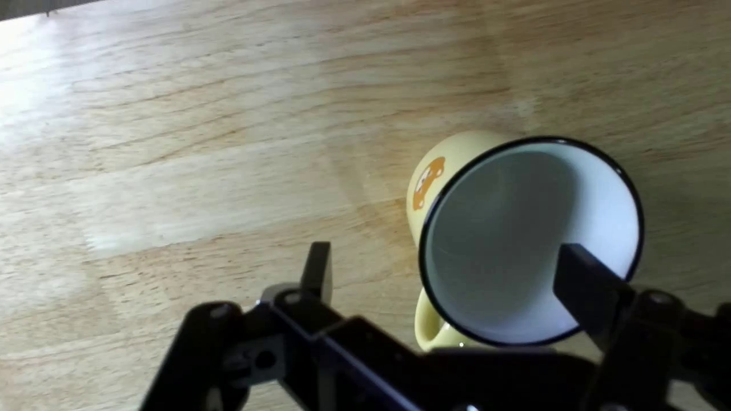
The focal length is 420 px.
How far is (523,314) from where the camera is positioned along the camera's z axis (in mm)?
204

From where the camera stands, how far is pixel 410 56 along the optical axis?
0.771 ft

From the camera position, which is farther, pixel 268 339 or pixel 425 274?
pixel 425 274

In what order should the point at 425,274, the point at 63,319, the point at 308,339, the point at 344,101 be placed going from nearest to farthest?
the point at 308,339, the point at 425,274, the point at 344,101, the point at 63,319

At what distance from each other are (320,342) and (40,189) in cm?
24.1

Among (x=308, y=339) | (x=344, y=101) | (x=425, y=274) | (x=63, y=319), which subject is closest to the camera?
(x=308, y=339)

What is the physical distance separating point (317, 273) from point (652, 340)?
0.09 m

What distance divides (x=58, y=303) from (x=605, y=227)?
0.32m

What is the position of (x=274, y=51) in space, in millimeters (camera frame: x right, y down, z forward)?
(-51, -86, 231)

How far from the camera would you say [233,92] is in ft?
0.77

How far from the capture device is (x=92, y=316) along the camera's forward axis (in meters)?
0.27

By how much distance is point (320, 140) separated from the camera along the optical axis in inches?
9.67

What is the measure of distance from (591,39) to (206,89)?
21.9 cm

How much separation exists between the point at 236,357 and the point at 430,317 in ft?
0.47

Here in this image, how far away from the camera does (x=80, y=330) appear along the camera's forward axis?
273 millimetres

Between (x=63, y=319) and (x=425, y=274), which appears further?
(x=63, y=319)

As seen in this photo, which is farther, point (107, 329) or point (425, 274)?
point (107, 329)

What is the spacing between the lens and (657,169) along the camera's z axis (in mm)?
261

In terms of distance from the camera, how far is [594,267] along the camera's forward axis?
0.446 feet

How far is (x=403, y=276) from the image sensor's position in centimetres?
27.3

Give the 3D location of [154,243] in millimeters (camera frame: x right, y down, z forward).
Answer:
(-132, 22, 259)

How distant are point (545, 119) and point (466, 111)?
4.8 centimetres

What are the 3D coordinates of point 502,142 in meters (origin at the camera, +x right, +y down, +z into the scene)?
(0.057, -0.028, 0.177)
